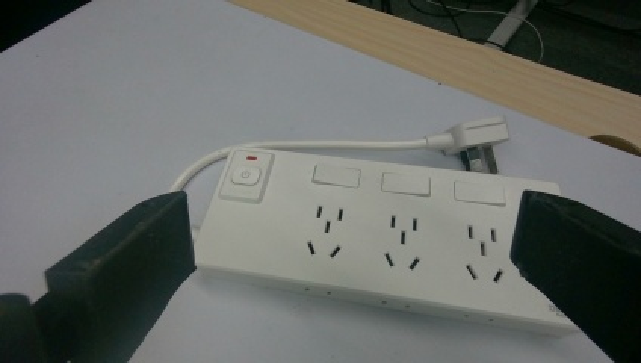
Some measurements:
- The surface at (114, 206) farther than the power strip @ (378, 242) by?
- Roughly 2.0 inches.
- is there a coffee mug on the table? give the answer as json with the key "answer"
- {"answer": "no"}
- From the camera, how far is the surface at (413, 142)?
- 8.9 inches.
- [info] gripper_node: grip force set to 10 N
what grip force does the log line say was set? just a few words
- 10 N
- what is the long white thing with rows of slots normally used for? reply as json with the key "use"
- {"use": "plugging in several electrical devices at once"}
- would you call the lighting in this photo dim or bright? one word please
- dim
